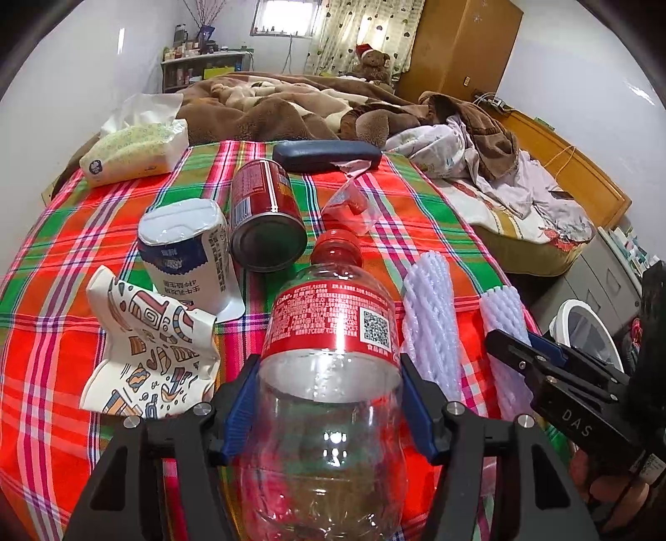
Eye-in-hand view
Q1. Give a pixel on a tissue pack, and its distance along the optical axis in centimeters.
A1. (133, 150), 19.5 cm

Q2. Find a white carton. Give the pixel, then the depth in centimeters.
A2. (187, 254), 10.7 cm

Q3. At which pixel can you see a red can, and how far away, in centimeters?
A3. (267, 212), 14.1 cm

Q4. Point to the crumpled printed paper cup.
A4. (154, 346)

Q5. please estimate depth for point (421, 366)
Give it in centimeters. Digits only.
A5. 12.2

